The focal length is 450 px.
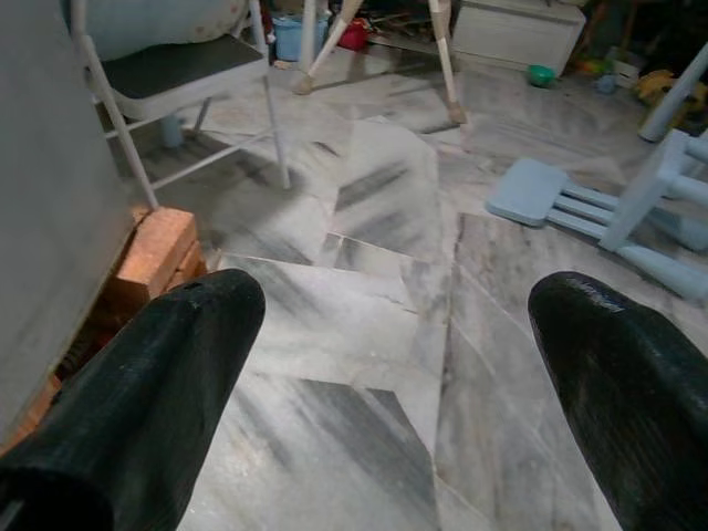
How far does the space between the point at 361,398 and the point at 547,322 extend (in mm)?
850

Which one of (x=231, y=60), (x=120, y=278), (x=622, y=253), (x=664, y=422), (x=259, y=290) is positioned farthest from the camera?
(x=622, y=253)

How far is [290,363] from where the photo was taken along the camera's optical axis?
940 millimetres

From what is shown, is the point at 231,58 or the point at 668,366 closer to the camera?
the point at 668,366

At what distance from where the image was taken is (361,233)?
123.4 cm

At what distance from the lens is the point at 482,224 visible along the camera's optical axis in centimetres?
132.5

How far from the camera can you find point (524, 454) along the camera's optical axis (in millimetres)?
870

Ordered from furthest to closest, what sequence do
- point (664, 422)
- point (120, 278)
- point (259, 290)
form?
point (120, 278)
point (259, 290)
point (664, 422)

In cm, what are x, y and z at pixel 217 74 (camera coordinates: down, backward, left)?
(-40.2, -96.5, 29.5)

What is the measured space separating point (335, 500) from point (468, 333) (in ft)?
1.539

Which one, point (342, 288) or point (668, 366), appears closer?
point (668, 366)

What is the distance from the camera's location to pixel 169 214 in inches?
36.16

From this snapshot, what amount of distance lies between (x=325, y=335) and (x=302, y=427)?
210 mm

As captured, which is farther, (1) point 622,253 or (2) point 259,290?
(1) point 622,253

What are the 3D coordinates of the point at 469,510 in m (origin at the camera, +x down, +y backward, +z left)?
(0.434, -0.790, -0.200)

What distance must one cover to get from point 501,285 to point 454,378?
32.1cm

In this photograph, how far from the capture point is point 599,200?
1.407 m

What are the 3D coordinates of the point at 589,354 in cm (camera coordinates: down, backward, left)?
(1.6, -7.9, -4.1)

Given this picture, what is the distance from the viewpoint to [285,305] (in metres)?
1.038

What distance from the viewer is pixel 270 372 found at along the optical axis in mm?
922

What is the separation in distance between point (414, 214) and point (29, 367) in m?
0.982

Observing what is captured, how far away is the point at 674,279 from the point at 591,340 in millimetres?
1387

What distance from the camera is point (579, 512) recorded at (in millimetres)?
812
